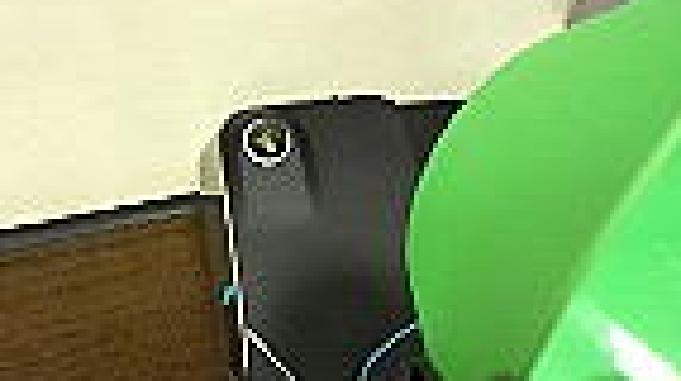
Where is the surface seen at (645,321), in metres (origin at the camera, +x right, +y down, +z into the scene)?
(0.134, 0.058, 0.184)

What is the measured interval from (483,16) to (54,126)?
0.862 meters

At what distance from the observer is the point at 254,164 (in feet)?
1.564

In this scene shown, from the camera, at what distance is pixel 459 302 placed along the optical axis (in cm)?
14.1

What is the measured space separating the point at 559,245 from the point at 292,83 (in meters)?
0.751

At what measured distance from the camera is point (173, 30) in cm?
82.4

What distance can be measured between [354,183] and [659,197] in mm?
331

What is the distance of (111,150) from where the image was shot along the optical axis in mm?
733

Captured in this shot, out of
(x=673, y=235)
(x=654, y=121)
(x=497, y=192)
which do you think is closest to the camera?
(x=654, y=121)

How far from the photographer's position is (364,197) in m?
0.485

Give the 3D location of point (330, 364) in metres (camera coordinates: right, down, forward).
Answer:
(-0.008, 0.162, 0.402)

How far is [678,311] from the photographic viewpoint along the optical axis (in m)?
0.182

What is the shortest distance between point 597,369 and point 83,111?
812 mm

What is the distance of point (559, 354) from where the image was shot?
18.7 centimetres

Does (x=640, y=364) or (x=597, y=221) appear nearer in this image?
(x=597, y=221)

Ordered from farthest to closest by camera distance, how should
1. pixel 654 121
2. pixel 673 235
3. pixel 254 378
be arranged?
pixel 254 378, pixel 673 235, pixel 654 121

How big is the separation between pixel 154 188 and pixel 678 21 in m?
0.767

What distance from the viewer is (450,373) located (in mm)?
141

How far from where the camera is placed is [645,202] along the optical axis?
7.28 inches

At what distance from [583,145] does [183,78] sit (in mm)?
793

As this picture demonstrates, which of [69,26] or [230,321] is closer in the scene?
[230,321]

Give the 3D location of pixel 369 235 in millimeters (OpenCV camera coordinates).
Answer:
(31, 49, 466)

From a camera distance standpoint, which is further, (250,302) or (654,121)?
(250,302)
